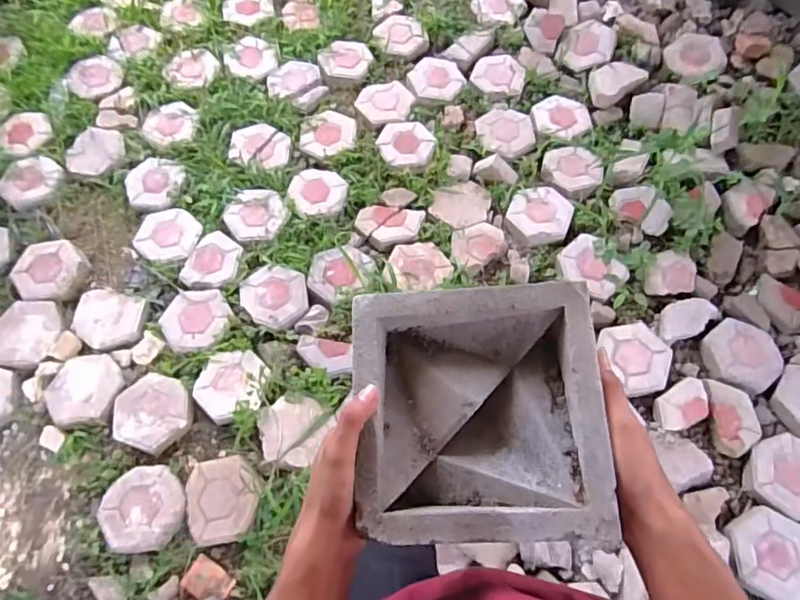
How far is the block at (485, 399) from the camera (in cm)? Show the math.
Opposite edges: (492, 285), (492, 541)
Physical size ≈ 21.2 cm
Apparent size = 541 - 285 = 256 px
Focal length ≈ 540 px
Distance from the camera = focal length * physical size / apparent size = 540 * 21.2 / 256 = 44.7 cm
